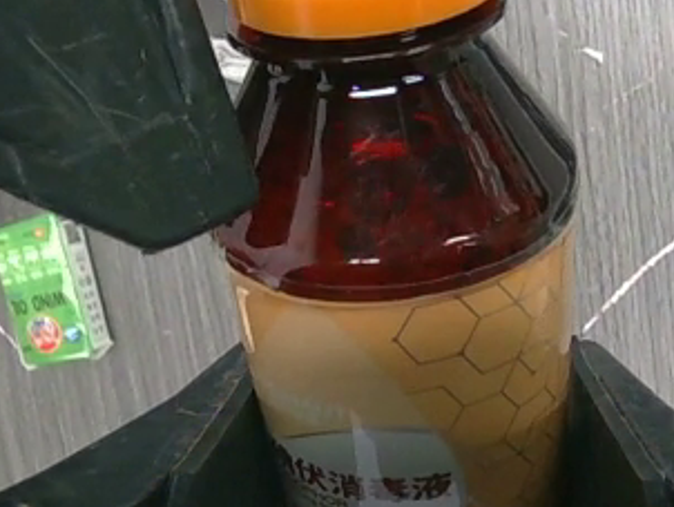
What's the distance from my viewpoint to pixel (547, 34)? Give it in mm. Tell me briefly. In this image, the depth of pixel (547, 34) is roughly 296 mm.
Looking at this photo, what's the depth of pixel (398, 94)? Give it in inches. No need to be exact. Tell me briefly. Pixel (398, 94) lies at roughly 4 in from the camera.
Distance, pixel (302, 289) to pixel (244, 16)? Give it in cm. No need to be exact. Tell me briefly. The Euclidean distance from pixel (302, 289) to pixel (244, 16) measures 3 cm.
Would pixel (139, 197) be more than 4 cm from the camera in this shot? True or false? True
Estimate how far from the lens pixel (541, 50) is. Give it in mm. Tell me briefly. The distance between the lens and pixel (541, 50) is 298 mm.
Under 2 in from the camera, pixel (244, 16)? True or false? False
